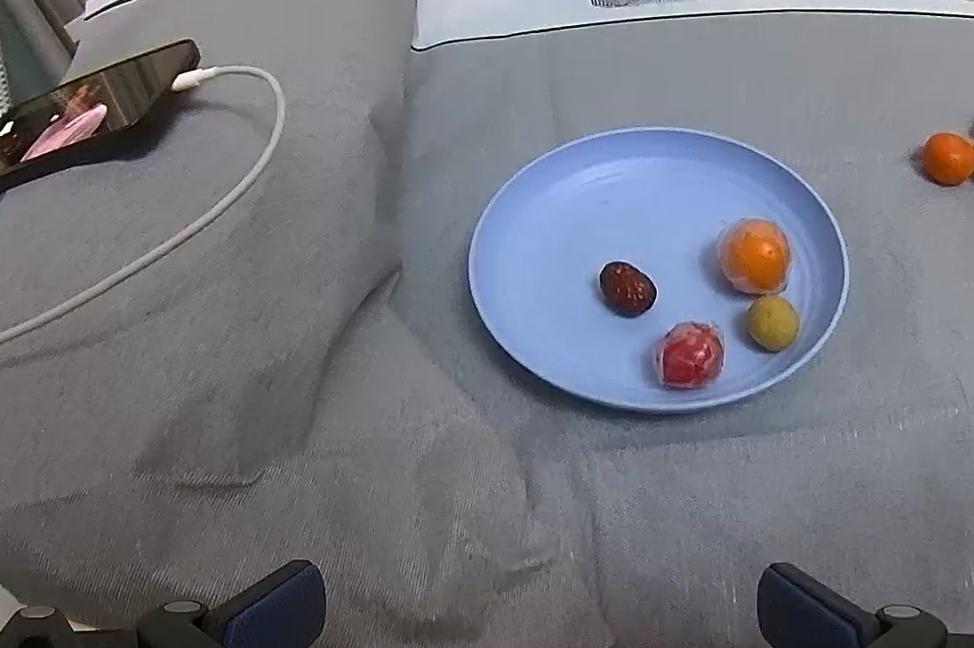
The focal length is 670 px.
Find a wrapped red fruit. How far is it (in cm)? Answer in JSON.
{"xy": [690, 356], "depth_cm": 29.3}
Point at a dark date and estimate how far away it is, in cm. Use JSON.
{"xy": [624, 287], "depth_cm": 32.5}
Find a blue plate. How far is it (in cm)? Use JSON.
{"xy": [567, 200], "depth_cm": 37.4}
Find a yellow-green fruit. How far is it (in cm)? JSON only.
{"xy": [774, 320], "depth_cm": 30.3}
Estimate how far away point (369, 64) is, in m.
0.337
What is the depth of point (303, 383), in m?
0.253
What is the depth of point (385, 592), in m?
0.220
